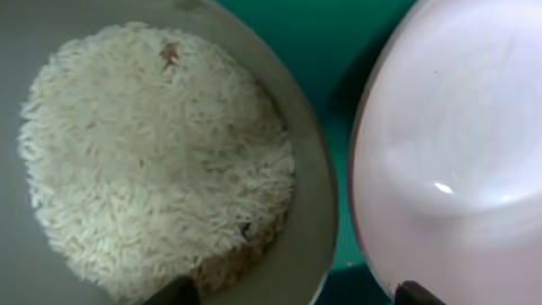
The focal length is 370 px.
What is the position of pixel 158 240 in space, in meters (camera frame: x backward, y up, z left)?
(-0.142, -0.034, 0.042)

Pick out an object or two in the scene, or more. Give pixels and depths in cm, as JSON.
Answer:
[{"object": "pale pink plate", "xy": [501, 153], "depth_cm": 12.7}]

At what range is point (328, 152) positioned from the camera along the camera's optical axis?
0.09 m

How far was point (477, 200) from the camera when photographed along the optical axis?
132mm

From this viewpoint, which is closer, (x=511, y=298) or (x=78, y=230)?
(x=511, y=298)

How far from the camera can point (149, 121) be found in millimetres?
132

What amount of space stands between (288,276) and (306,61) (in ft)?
0.24

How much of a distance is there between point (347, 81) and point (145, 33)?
6.9cm

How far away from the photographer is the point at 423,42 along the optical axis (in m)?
0.12

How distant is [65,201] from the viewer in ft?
0.46

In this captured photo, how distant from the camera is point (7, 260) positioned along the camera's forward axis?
0.13 metres

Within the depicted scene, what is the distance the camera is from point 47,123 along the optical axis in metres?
0.13

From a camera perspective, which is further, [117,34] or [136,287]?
[136,287]

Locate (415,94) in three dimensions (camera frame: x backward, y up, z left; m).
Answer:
(-0.123, 0.020, -0.050)

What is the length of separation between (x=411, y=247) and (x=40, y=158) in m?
0.14

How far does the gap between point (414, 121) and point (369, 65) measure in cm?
2.5

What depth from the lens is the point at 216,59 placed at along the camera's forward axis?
12.5 cm

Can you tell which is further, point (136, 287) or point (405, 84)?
point (136, 287)
